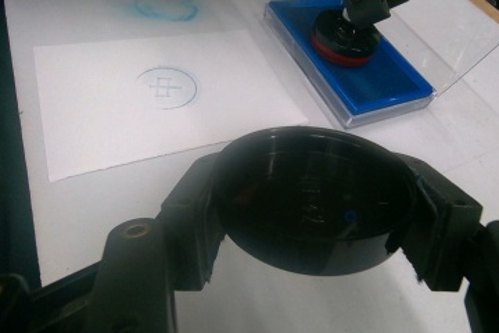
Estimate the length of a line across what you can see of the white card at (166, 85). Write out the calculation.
Real span ≈ 14.6 cm
Opposite edges: (42, 114), (266, 63)
Span in the image = √((266 - 42)² + (114 - 63)²) = 230 px
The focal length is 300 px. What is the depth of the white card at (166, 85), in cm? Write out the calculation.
Depth = focal length × real span / span in the image = 300 × 14.6 / 230 = 19.0 cm
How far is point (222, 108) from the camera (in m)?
0.197
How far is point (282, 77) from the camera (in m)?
0.228
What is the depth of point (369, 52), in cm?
22.1
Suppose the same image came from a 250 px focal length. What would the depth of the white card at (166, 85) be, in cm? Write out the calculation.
Depth = focal length × real span / span in the image = 250 × 14.6 / 230 = 15.9 cm
